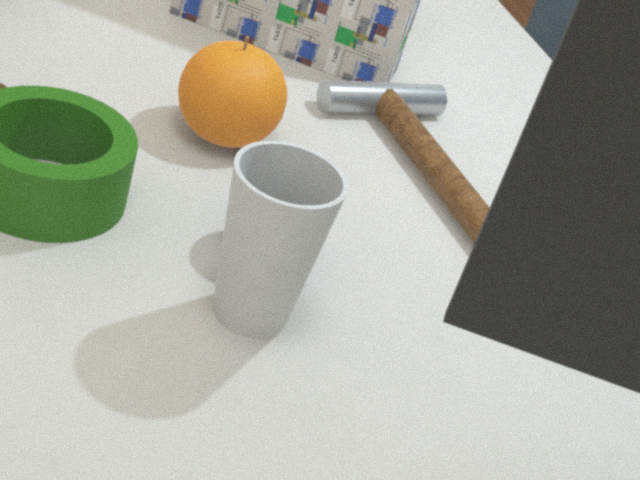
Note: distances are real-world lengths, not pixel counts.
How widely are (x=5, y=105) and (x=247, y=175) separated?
0.177 metres

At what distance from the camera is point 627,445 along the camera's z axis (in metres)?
0.714

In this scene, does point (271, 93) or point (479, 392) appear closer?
point (479, 392)

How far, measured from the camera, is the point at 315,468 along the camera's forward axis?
0.629m

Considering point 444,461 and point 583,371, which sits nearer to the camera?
point 583,371

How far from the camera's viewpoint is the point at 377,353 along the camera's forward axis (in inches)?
28.41

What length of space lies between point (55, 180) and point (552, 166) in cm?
32.5

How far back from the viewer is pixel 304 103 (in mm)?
955

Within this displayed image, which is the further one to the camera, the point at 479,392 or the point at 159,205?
the point at 159,205

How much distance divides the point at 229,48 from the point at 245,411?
0.978ft

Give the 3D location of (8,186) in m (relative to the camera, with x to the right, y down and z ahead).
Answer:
(-0.186, -0.032, 0.699)

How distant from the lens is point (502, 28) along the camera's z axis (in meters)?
1.196

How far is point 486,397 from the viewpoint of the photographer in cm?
71.5

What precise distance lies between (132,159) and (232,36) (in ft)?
1.021

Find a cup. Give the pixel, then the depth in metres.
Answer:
[273,233], 0.648 metres

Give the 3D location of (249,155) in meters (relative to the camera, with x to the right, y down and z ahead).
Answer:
(-0.041, -0.049, 0.675)

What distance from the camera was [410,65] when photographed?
1.067 metres

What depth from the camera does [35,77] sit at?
87.6 cm
